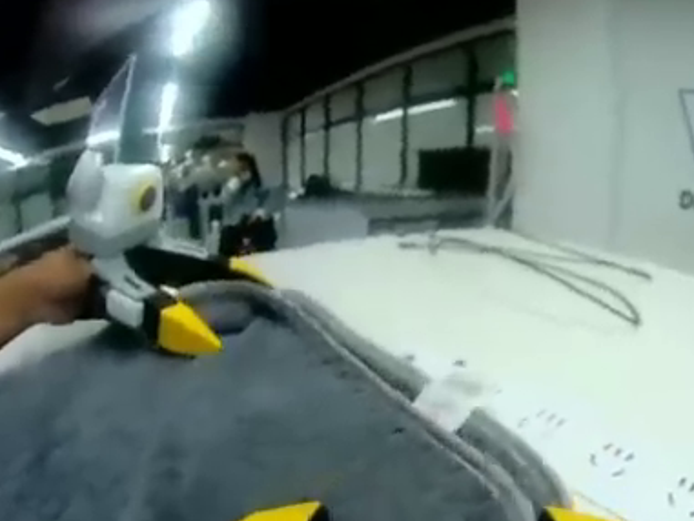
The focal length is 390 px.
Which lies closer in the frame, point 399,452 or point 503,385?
point 399,452

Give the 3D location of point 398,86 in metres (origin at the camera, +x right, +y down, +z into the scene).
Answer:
(0.544, -2.233, 4.558)

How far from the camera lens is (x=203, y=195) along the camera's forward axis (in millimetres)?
4100

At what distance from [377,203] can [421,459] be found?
2.150m

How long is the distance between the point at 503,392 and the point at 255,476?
0.143 meters

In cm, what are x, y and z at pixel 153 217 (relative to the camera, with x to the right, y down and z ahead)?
(-16.3, -4.2, 29.7)

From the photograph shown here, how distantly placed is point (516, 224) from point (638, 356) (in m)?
2.498

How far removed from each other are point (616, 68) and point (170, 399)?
2.694m

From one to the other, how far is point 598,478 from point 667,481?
3.5cm

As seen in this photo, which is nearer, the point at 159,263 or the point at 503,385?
the point at 503,385

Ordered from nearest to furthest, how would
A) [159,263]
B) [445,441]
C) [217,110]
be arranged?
[445,441] < [159,263] < [217,110]

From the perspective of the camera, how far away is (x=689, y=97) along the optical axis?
145.5 cm

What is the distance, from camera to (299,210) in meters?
2.661

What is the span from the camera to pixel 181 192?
407.3cm

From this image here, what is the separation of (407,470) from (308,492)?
0.036 meters

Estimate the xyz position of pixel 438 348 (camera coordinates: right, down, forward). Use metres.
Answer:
(0.064, 0.062, 0.262)

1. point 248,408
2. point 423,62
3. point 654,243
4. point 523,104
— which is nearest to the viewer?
point 248,408

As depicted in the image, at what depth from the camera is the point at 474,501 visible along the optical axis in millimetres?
97

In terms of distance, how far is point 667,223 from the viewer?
66.82 inches

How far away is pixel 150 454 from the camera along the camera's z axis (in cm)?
14.2

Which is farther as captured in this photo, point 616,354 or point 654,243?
point 654,243

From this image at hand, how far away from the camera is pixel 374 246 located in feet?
2.250

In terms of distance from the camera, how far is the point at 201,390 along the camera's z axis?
19.3cm
